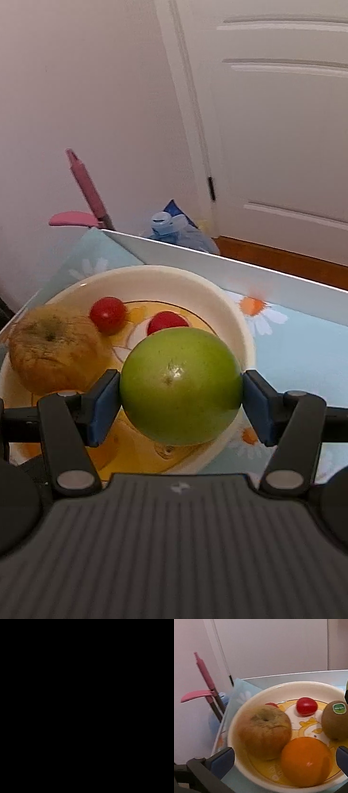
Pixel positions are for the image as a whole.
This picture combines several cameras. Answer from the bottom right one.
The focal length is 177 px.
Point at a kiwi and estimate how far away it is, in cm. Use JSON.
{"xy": [338, 720], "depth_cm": 23.0}
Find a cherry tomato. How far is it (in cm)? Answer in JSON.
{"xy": [306, 706], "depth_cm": 27.8}
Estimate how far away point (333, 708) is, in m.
0.242
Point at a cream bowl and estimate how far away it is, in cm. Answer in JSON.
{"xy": [249, 701], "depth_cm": 29.2}
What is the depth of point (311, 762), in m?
0.178
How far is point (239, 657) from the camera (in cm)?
122.7
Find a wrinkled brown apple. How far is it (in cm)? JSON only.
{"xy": [263, 730], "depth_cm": 19.8}
